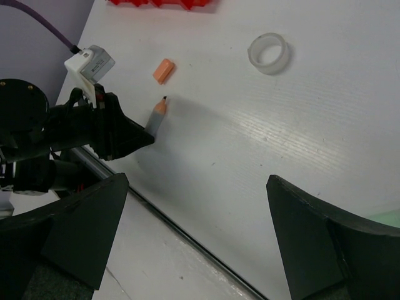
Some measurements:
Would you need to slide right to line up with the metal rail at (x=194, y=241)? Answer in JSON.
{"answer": false}

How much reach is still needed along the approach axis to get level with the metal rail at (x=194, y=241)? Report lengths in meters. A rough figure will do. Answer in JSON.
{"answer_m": 0.04}

